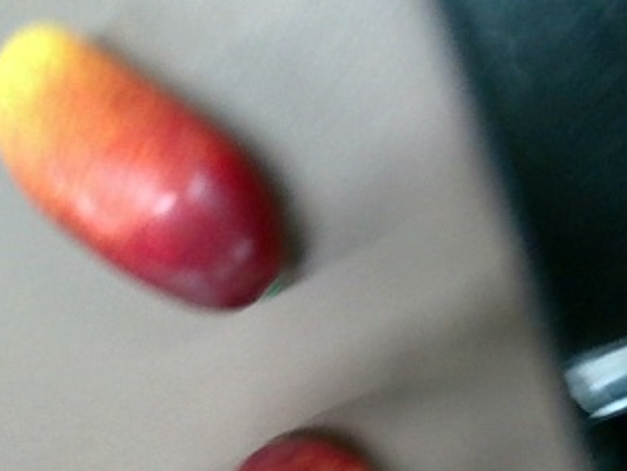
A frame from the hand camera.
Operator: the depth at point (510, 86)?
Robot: Somewhere near 12.1 inches.
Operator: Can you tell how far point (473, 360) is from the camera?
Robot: 13.1 inches.
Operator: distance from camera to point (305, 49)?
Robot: Close to 12.4 inches.
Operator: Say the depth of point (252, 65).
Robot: Roughly 12.6 inches from the viewpoint.
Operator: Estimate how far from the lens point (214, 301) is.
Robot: About 11.6 inches from the camera.
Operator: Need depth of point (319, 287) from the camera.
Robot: Roughly 13.2 inches.
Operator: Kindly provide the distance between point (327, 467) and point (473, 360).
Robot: About 3.1 inches, straight-line.
